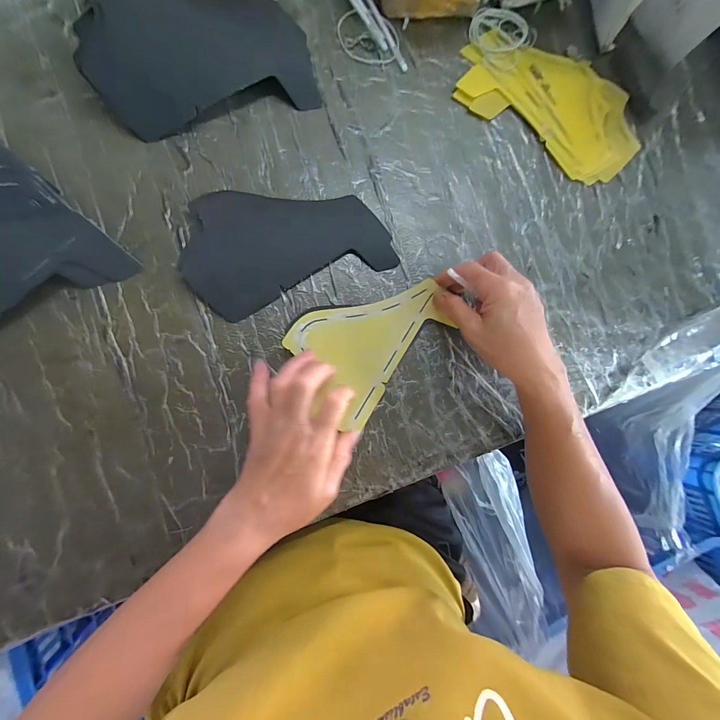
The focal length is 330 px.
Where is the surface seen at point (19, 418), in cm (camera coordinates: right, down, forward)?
(-28.7, 4.9, 28.2)

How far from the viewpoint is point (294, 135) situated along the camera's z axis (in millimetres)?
338

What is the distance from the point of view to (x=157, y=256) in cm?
30.4

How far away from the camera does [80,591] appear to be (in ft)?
0.900

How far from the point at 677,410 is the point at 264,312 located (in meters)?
0.689

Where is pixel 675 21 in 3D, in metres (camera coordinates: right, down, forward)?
(0.341, -0.365, 0.361)

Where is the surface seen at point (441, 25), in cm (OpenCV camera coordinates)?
(9.0, -36.8, 36.8)

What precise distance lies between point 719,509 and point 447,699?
0.732 meters

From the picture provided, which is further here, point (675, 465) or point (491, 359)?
point (675, 465)

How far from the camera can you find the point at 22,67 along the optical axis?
0.298 metres

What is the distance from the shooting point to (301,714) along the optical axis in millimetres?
194

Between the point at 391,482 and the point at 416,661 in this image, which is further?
the point at 391,482

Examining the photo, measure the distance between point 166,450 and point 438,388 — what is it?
26.3 centimetres

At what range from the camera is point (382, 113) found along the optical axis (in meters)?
0.353

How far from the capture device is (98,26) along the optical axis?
284 millimetres

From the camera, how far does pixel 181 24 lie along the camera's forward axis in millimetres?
300

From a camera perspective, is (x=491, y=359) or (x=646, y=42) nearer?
(x=491, y=359)

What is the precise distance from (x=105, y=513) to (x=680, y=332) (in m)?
0.612

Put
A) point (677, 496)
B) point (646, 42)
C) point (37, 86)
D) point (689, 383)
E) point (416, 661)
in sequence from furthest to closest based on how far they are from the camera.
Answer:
point (677, 496), point (689, 383), point (646, 42), point (37, 86), point (416, 661)

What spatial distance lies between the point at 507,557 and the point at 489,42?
70.6cm

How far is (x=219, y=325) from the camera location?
315 millimetres

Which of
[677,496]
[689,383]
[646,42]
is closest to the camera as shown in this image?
[646,42]
